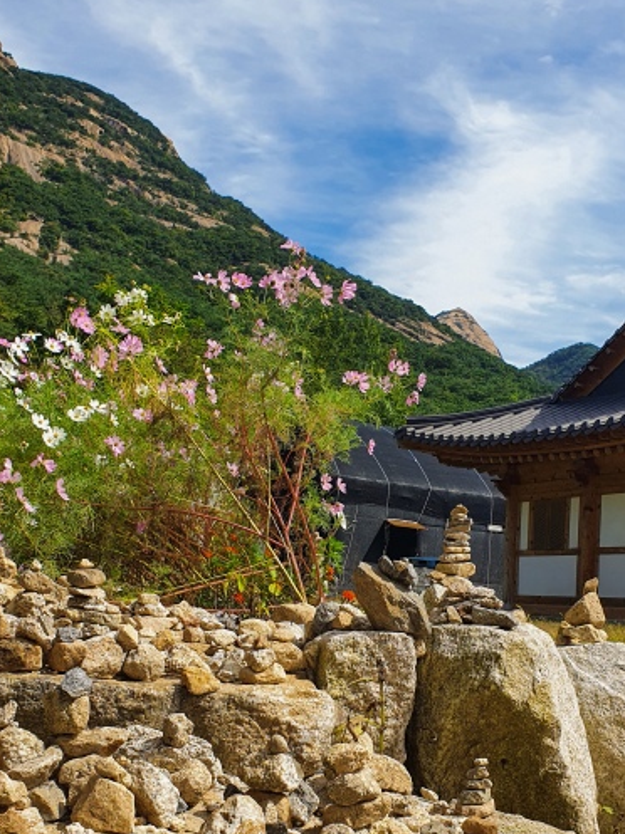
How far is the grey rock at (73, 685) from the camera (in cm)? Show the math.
Opposite edges: (58, 686), (92, 686)
Physical span ≈ 9.9 cm
Span in pixels = 92 - 58 = 34 px
Focal length ≈ 920 px
Distance from the camera = focal length × physical span / span in pixels = 920 × 9.9 / 34 = 267.9 cm
